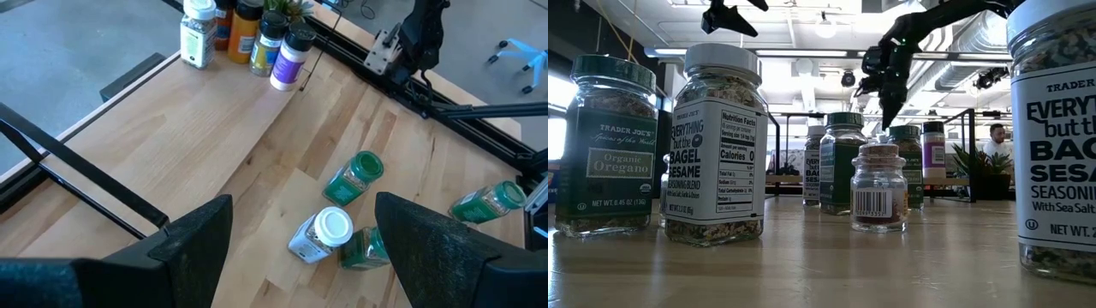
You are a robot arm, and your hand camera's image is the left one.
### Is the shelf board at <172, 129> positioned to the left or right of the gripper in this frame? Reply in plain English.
With respect to the fingers, the shelf board at <172, 129> is located on the left.

